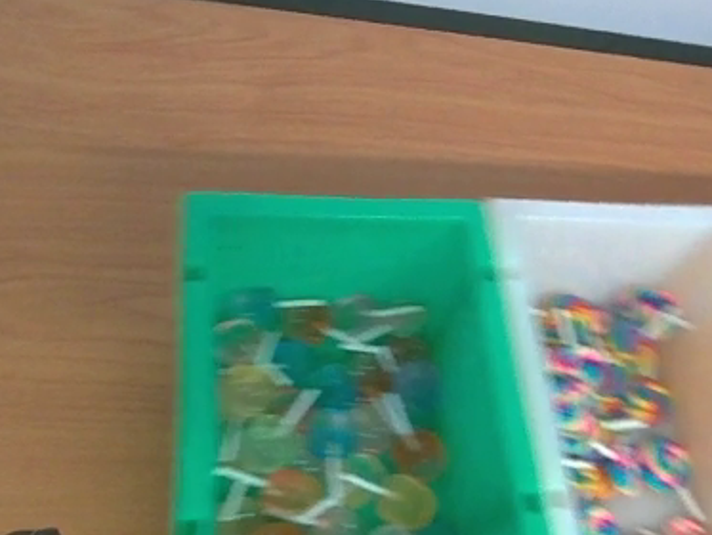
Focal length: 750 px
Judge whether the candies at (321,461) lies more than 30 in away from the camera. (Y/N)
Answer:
N
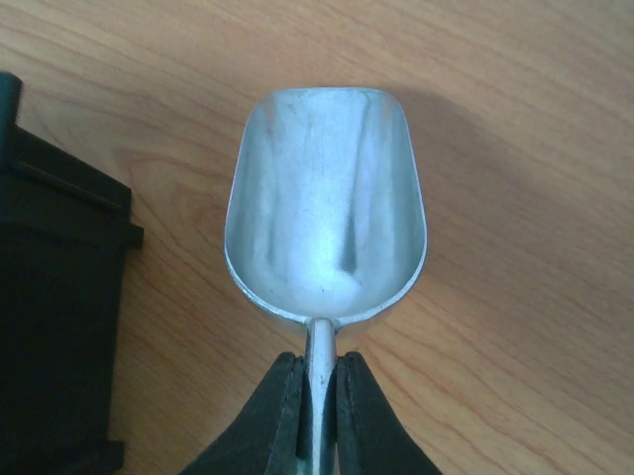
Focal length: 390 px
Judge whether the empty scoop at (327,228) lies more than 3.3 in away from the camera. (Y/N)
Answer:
Y
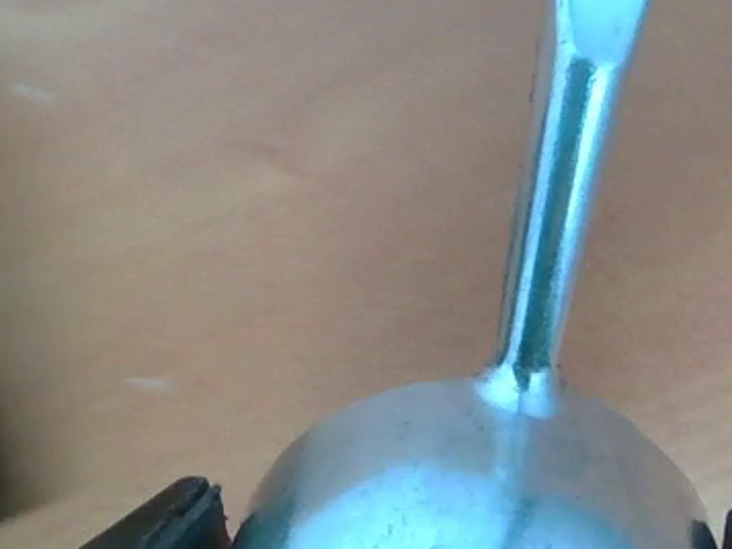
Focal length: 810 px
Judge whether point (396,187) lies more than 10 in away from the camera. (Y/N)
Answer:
N
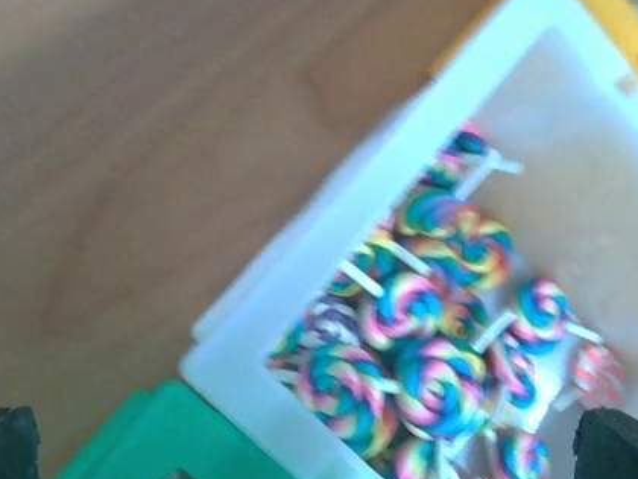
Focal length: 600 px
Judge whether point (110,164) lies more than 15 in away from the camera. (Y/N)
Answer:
N
